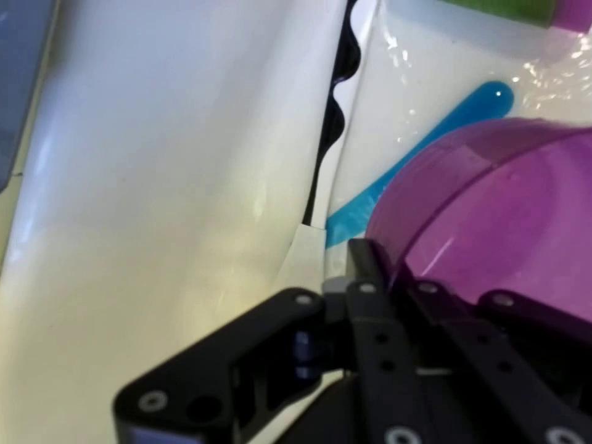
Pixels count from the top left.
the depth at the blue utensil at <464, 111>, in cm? About 27.8 centimeters.
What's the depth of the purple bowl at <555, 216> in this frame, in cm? About 18.9 centimeters.
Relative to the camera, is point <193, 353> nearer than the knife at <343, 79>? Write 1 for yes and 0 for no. 1
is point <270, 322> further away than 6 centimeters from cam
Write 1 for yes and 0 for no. 1
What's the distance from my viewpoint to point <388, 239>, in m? About 0.153 meters.
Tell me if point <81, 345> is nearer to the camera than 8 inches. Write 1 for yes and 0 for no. 0
